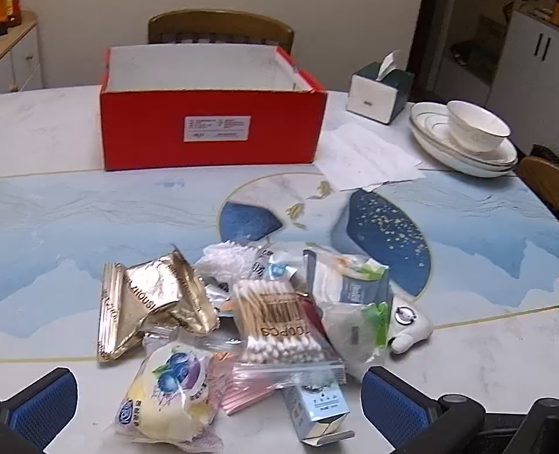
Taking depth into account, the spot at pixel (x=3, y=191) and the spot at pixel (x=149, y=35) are 95.4 centimeters apart.
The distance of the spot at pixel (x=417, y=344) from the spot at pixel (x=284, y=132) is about 31.4 centimeters.
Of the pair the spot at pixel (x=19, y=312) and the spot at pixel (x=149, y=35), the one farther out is the spot at pixel (x=149, y=35).
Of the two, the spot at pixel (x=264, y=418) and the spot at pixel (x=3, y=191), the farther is the spot at pixel (x=3, y=191).
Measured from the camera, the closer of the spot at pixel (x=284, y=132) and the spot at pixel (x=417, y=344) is the spot at pixel (x=417, y=344).
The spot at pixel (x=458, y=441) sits 7.7 centimeters from the camera.
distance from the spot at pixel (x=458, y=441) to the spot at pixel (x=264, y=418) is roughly 25.2 centimeters
